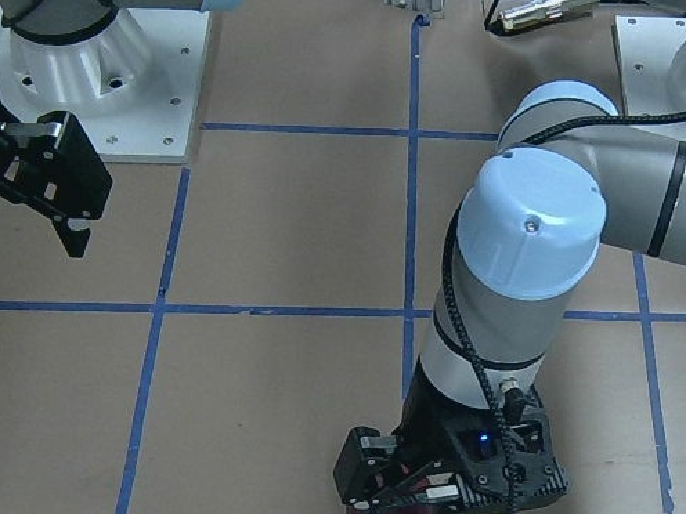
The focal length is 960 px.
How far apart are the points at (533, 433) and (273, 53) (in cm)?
73.7
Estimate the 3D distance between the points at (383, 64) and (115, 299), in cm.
43.0
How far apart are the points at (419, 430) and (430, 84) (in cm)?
62.5
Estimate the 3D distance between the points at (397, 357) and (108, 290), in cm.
30.0
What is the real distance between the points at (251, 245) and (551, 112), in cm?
49.3
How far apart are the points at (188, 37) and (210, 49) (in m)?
0.027
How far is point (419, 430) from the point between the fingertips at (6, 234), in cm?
28.2
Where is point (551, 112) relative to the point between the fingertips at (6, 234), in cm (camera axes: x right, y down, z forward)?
33.4, -7.8, 1.1
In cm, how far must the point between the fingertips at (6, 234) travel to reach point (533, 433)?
34.8
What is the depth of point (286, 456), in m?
0.889
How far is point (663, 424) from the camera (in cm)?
92.3
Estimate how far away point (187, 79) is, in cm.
110.0
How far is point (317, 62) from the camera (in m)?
1.145
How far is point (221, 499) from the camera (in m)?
0.861
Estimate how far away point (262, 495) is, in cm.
86.7
